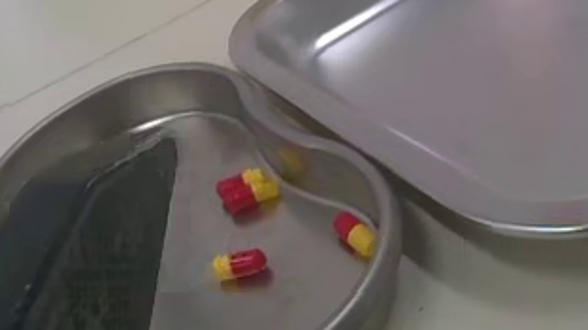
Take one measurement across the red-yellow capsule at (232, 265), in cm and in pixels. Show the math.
Actual span ≈ 1.7 cm
Endpoints: (214, 269), (266, 260)
Span in the image = sqrt((266 - 214)^2 + (269 - 260)^2) = 53 px
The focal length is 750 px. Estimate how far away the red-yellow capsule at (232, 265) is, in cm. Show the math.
Distance = focal length * actual span / span in the image = 750 * 1.7 / 53 = 24.1 cm
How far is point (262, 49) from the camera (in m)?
0.314
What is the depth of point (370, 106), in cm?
28.5
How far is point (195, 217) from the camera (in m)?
0.254
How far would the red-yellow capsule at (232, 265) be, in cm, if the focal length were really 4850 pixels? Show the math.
Distance = focal length * actual span / span in the image = 4850 * 1.7 / 53 = 155.6 cm
